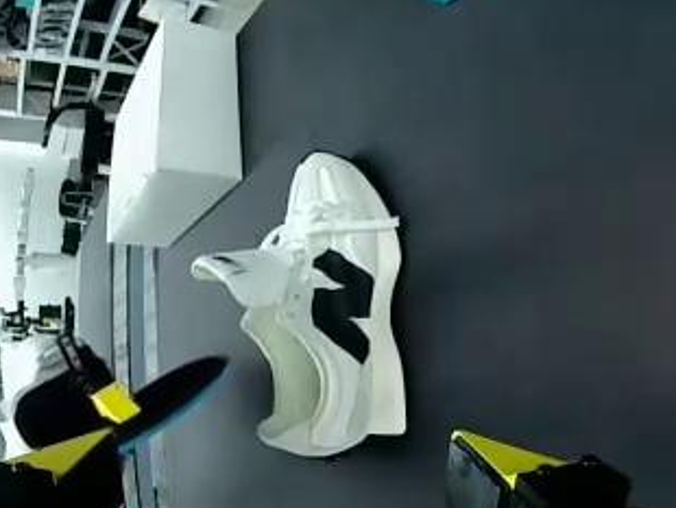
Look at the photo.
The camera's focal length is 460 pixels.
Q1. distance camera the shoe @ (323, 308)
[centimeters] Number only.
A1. 37

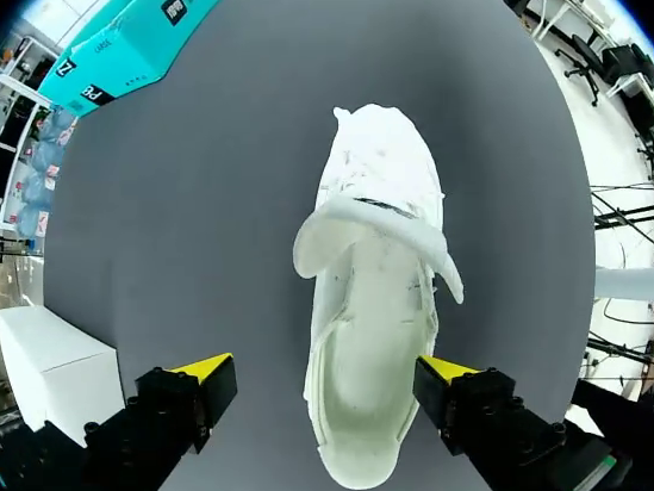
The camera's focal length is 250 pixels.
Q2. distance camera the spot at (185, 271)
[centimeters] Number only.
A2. 24

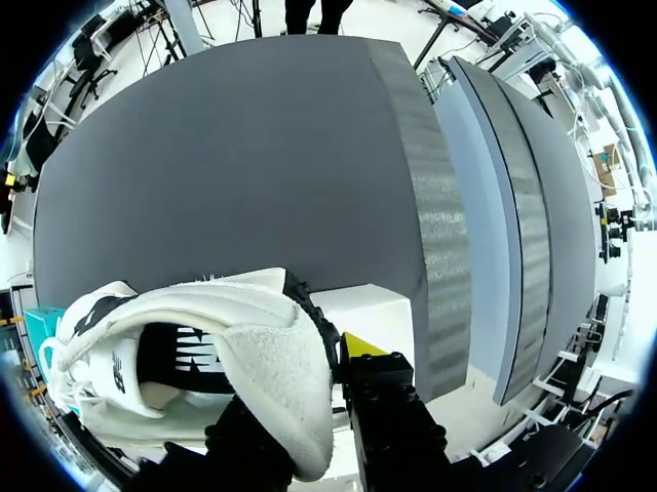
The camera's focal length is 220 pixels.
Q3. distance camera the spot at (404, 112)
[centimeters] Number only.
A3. 39

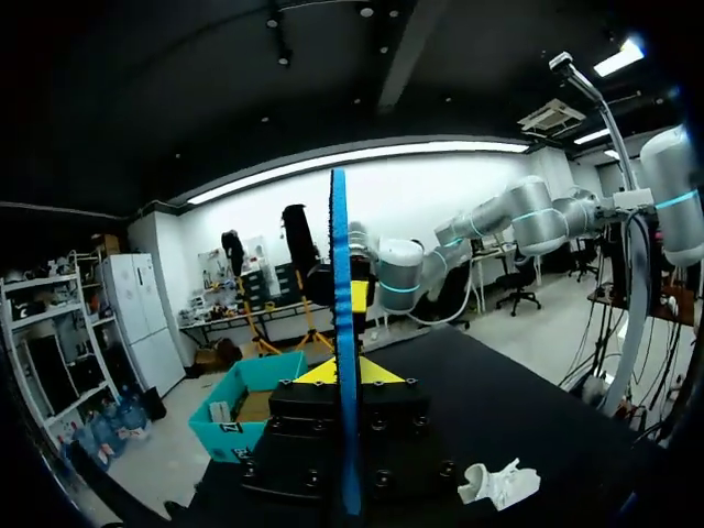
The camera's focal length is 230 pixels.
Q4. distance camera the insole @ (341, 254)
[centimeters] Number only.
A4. 9

